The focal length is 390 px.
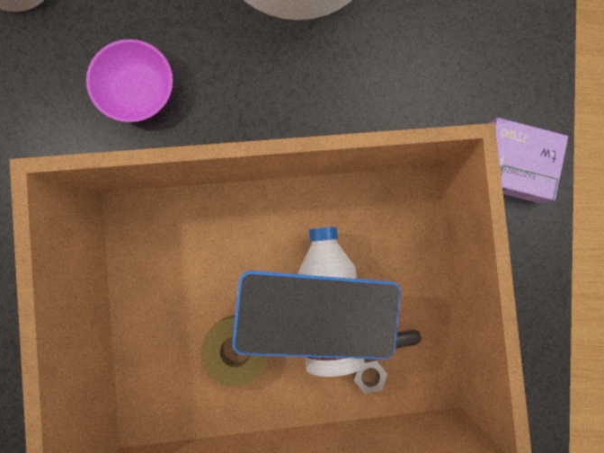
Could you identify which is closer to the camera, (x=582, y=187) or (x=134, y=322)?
(x=134, y=322)

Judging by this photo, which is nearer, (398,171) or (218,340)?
(218,340)

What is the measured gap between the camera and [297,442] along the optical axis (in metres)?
0.392

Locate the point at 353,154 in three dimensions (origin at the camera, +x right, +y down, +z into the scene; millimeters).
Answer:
(47, -65, 345)

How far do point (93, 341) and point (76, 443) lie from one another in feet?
0.290

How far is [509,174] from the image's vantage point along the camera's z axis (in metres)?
0.412

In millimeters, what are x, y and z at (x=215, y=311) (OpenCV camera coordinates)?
(-95, 94, 432)

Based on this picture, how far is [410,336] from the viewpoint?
16.37 inches

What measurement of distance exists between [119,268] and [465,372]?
391 millimetres

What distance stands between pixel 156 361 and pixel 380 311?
0.818ft

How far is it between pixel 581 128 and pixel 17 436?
60.77 inches

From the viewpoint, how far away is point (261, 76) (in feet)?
1.468

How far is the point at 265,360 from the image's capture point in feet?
1.348

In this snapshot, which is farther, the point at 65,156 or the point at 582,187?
the point at 582,187

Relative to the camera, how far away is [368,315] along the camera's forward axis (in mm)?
370

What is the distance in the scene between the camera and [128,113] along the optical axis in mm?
436

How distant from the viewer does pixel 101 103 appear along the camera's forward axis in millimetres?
426
